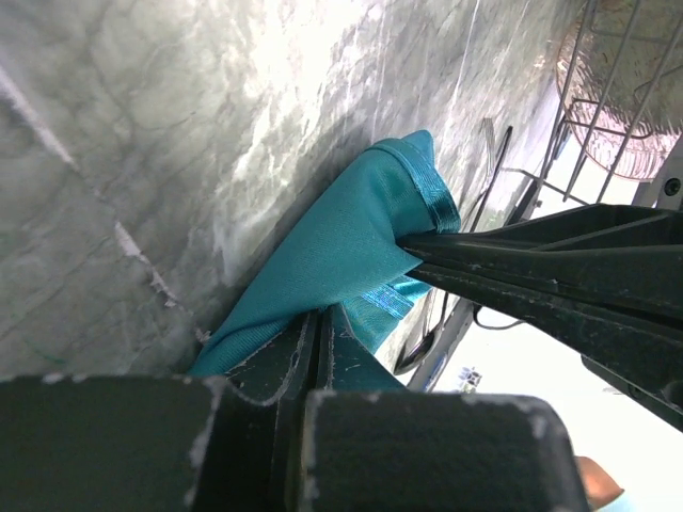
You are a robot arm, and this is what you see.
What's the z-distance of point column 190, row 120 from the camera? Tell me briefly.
Roughly 8.5 centimeters.

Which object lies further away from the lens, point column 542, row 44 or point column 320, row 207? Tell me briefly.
Point column 542, row 44, I'd say.

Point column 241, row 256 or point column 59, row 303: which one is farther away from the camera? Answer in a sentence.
It's point column 241, row 256.

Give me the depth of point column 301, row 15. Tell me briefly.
Roughly 9.9 centimeters.

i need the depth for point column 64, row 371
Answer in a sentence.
I'd estimate 8.3 centimeters.

